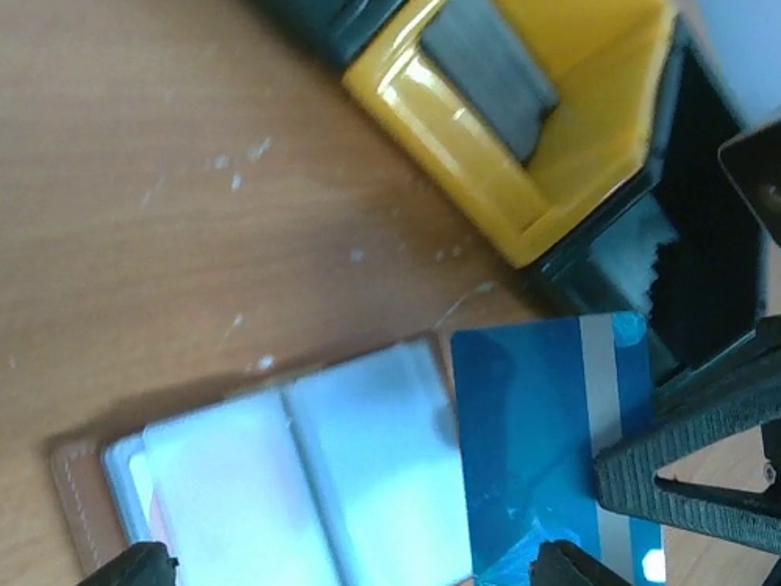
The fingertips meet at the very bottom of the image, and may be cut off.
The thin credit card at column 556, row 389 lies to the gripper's right.
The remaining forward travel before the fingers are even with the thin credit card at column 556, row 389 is 0.08 m.
